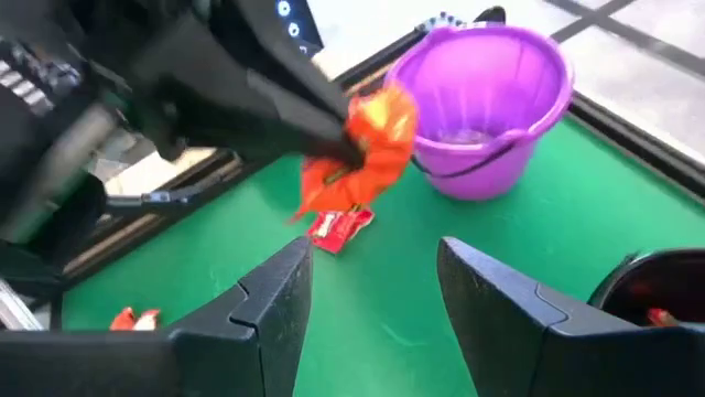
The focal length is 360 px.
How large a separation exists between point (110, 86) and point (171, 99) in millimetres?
17

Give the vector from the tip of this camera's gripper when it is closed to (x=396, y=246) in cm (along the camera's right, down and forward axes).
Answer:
(4.1, 3.9, 30.2)

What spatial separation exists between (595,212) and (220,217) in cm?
46.3

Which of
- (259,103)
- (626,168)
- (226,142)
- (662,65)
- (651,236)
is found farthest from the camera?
(662,65)

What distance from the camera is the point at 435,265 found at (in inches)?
15.17

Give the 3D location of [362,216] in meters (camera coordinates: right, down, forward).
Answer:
(0.015, 0.025, 0.435)

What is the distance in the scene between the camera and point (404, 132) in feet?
0.412

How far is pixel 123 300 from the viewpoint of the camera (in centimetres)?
48.7

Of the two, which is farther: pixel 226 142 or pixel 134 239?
pixel 134 239

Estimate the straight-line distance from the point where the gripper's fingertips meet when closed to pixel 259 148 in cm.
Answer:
7.2

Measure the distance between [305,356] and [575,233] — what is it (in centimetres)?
30.5

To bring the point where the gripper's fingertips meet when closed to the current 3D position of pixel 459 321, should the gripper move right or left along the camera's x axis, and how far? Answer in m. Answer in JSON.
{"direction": "right", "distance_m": 0.017}

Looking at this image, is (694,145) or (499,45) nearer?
(499,45)

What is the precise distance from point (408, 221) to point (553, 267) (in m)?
0.156

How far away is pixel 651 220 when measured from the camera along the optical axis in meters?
0.346

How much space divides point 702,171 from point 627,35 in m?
1.609

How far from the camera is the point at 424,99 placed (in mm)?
413

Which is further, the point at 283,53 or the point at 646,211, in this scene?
the point at 646,211

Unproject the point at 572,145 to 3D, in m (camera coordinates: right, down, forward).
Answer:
(0.257, -0.059, 0.414)

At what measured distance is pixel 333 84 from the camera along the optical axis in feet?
0.462

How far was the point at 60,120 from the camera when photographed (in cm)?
11.1

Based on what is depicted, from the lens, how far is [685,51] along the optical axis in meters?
1.410

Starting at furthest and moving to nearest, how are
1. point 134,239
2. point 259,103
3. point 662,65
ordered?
point 662,65
point 134,239
point 259,103

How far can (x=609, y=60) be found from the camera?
4.888 ft

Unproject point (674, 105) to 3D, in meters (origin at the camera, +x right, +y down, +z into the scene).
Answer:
(1.184, -0.331, 1.297)

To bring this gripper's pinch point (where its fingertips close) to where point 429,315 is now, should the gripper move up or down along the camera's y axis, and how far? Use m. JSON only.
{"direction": "down", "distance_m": 0.102}

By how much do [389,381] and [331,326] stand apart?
81 millimetres
